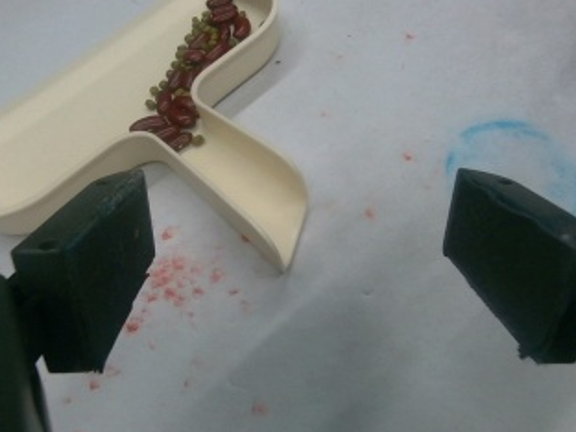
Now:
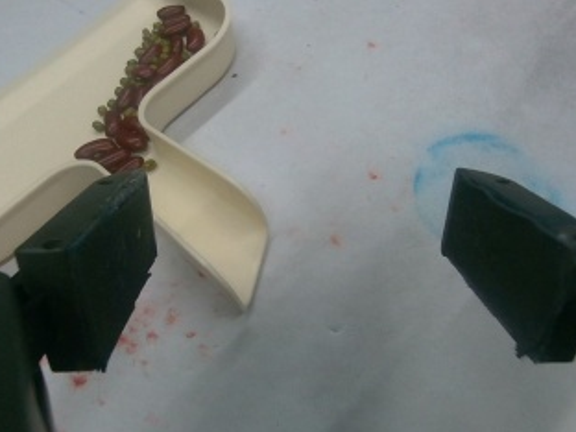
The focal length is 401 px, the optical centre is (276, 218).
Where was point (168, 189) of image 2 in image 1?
[217, 161]
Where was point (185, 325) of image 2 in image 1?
[229, 283]
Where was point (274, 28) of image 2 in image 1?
[316, 19]
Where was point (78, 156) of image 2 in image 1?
[133, 129]
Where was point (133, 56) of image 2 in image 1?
[183, 42]
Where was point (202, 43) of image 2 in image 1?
[248, 31]
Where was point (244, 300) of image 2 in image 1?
[285, 262]
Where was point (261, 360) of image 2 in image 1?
[298, 316]
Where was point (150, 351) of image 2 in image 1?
[196, 305]
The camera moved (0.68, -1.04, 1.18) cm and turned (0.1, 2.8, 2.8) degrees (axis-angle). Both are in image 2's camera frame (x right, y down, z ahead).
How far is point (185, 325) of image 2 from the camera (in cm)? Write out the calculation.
Match in image 1: (229, 283)
Lens distortion: small
Corrected for the turn = (229, 283) rotated by (-0.1, -2.8, -2.8) degrees = (212, 287)
Disparity in y = 287 - 325 = -38 px
Pixels from centre = 287 - 218 = 69 px
Depth = (focal length × move down - pixels from centre × move ahead) / disparity = (401 × (-1.04) - 69 × 1.18) / (-38) = (-417.04 - 81.42) / (-38) = -498.46 / (-38) = 13.1 cm
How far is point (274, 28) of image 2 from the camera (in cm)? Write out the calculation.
Match in image 1: (316, 19)
Lens distortion: small
Corrected for the turn = (316, 19) rotated by (-0.1, -2.8, -2.8) degrees = (287, 19)
Disparity in x = 287 - 274 = 13 px
Pixels from centre = 287 - 276 = 11 px
Depth = (focal length × move right - pixels from centre × move ahead) / disparity = (401 × 0.68 - 11 × 1.18) / 13 = (272.68 - 12.98) / 13 = 259.7 / 13 = 20.0 cm
